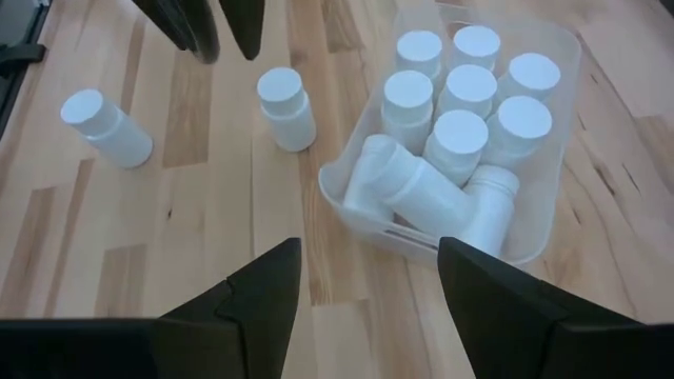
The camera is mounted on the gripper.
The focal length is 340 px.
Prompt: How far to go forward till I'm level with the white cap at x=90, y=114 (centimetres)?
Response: Something like 18.2 cm.

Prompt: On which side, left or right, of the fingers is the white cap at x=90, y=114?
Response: I'm going with left.

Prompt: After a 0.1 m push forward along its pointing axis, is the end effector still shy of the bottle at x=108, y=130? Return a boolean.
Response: True

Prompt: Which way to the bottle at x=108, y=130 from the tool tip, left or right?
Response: Left for the bottle at x=108, y=130.

